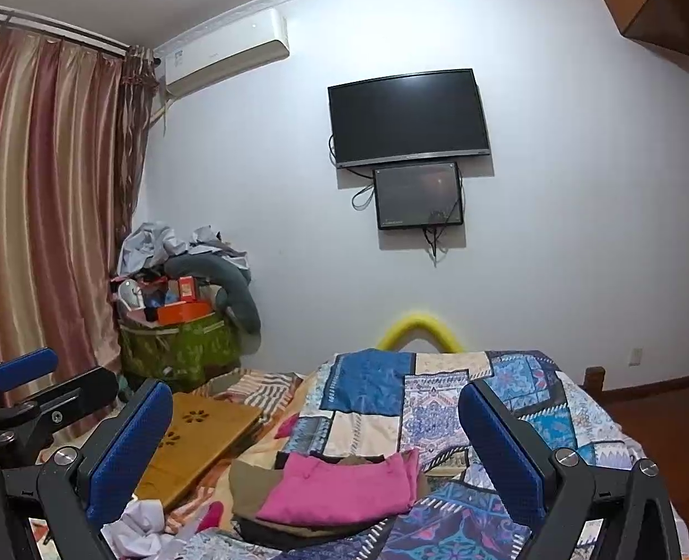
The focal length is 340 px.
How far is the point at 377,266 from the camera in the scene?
5.437 ft

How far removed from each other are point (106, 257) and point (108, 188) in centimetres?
42.7

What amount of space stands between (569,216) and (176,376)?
81.29 inches

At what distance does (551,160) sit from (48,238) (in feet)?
8.175

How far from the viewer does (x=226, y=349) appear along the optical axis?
174.3 centimetres

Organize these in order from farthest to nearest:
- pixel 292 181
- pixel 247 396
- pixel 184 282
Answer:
pixel 292 181
pixel 184 282
pixel 247 396

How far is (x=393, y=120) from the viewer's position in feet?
4.791

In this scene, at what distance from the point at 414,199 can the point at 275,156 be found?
0.781 m

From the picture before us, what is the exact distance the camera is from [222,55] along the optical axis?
158.9 centimetres

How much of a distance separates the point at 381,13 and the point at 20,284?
228.7cm

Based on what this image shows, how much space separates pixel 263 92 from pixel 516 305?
1.747 m

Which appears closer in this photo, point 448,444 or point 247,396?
point 448,444

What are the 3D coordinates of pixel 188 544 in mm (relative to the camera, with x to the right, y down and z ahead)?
(-238, 422, 380)

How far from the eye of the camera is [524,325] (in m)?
1.488

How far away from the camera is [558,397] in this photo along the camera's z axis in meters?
0.623

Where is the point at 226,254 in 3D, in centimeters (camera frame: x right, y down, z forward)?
(-63.7, -13.9, 177.4)

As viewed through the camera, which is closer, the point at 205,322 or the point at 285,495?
the point at 285,495

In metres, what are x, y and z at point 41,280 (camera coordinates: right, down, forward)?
(-1.450, -0.008, 1.169)

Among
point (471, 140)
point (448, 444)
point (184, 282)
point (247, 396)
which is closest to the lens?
point (448, 444)

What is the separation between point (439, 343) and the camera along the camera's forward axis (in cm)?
159.7

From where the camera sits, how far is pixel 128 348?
1.597 meters

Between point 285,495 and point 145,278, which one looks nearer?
point 285,495

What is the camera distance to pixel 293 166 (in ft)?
5.602
